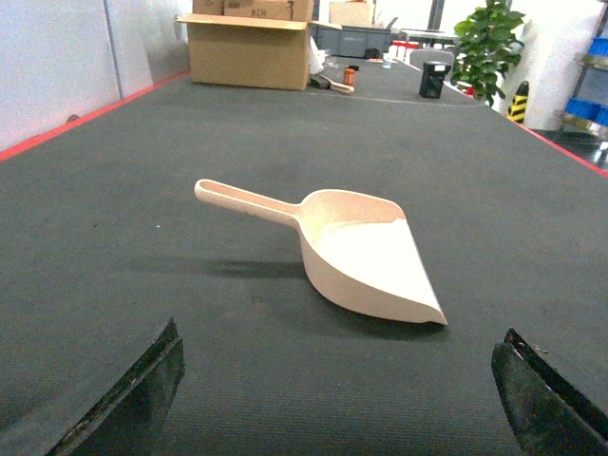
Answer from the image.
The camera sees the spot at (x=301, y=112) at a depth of 49 in.
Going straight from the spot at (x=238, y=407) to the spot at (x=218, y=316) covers 4 in.
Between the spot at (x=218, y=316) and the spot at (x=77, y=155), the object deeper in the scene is the spot at (x=77, y=155).
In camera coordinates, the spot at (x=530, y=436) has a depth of 3 in.
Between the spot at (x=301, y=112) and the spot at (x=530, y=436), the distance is 49 in.
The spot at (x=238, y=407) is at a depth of 13 in.
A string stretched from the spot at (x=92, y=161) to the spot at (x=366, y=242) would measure 23 in.
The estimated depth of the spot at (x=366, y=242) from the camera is 22 in.
